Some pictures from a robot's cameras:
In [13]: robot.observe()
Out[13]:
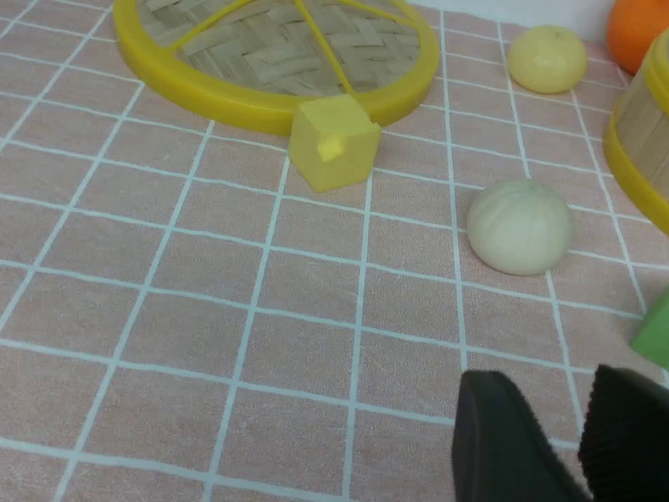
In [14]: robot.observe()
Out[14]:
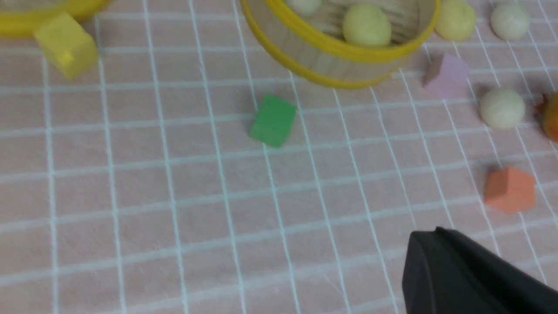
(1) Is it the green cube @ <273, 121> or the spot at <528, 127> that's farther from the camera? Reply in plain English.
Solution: I think the spot at <528, 127>.
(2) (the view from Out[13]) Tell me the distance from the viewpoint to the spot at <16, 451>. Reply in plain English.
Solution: 218 mm.
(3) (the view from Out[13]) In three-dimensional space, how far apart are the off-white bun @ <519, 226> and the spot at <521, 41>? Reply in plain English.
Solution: roughly 211 mm
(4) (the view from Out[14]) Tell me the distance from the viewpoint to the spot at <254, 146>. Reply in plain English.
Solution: Looks like 413 mm.
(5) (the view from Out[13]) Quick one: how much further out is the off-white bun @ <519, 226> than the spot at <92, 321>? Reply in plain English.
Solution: Estimated 59 mm.
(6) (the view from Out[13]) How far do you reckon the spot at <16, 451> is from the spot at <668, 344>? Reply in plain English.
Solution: roughly 287 mm
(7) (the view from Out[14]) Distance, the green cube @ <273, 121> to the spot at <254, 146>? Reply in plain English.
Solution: Around 39 mm, point to point.
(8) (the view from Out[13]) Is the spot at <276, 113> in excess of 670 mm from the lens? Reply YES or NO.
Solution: NO
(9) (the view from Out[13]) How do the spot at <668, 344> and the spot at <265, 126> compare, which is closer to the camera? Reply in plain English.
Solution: I'd say the spot at <668, 344>.
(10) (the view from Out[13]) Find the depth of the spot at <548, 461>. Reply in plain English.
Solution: About 90 mm.
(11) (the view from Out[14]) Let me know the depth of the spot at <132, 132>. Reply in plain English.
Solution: Depth: 380 mm.
